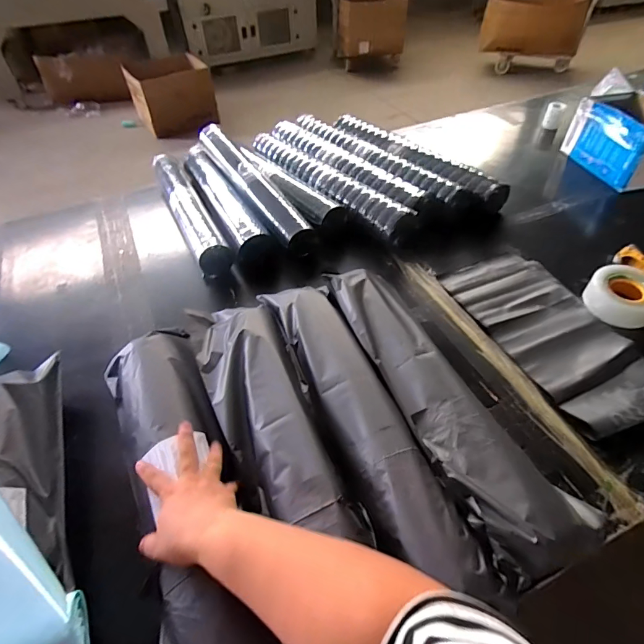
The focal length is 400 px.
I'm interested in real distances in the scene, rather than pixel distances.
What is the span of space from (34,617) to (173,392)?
0.986 ft

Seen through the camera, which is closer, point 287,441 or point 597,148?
point 287,441

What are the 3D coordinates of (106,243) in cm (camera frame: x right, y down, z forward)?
(-50.3, -18.3, 93.4)

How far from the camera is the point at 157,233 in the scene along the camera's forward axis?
98.8 cm

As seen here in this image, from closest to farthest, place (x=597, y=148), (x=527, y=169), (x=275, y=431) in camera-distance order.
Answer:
(x=275, y=431) → (x=597, y=148) → (x=527, y=169)

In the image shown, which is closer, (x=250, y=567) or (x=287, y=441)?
(x=250, y=567)

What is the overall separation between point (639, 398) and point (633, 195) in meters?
0.791

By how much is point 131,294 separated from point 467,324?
2.247 ft

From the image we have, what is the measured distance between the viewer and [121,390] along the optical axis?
0.614 meters

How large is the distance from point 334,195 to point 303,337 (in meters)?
0.468

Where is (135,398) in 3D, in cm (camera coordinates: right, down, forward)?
(-27.4, 11.3, 58.5)

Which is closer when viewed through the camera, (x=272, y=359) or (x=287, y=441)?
(x=287, y=441)

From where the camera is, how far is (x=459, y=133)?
1.401m

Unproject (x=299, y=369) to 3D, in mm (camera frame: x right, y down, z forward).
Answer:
(-35, 74, 625)

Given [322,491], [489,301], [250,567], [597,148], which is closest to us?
[250,567]

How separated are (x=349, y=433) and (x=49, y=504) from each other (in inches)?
15.45

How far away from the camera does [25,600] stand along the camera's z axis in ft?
1.064

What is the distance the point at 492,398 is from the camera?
2.127 ft

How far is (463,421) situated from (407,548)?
0.566ft

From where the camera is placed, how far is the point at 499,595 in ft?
1.336

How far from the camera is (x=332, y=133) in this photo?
3.779ft

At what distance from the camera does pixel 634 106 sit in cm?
113.8

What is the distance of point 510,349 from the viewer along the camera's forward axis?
72.6 centimetres
